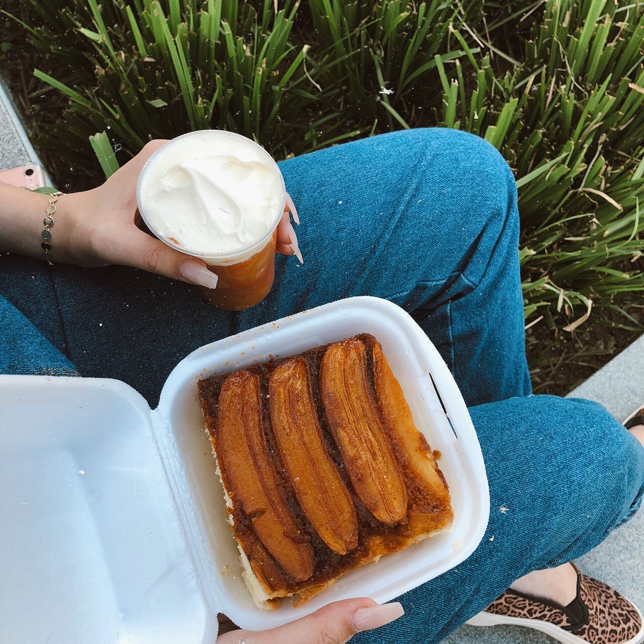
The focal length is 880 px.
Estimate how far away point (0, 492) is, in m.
0.486
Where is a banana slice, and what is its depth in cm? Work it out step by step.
Location: (258, 476)
Endpoints: (225, 381), (297, 580)
Apparent size = sqrt((297 - 225)^2 + (580 - 381)^2) = 212 px
True size: about 12.3 cm
Distance from the camera = focal length * true size / apparent size = 880 * 12.3 / 212 = 51.1 cm
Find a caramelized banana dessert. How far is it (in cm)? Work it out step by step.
Location: (320, 467)
Endpoints: (303, 354), (333, 583)
Apparent size = sqrt((333 - 303)^2 + (583 - 354)^2) = 231 px
True size: about 13.5 cm
Distance from the camera = focal length * true size / apparent size = 880 * 13.5 / 231 = 51.4 cm
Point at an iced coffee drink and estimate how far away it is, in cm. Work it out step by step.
Location: (218, 209)
Endpoints: (181, 136), (261, 299)
Apparent size = sqrt((261 - 181)^2 + (299 - 136)^2) = 182 px
True size: about 10.0 cm
Distance from the camera = focal length * true size / apparent size = 880 * 10.0 / 182 = 48.4 cm
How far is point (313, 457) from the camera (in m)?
0.511
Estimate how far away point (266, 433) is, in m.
0.521
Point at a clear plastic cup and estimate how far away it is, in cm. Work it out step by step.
Location: (239, 262)
Endpoints: (185, 135), (253, 305)
Apparent size = sqrt((253 - 185)^2 + (305 - 135)^2) = 183 px
True size: about 10.9 cm
Distance from the camera = focal length * true size / apparent size = 880 * 10.9 / 183 = 52.4 cm
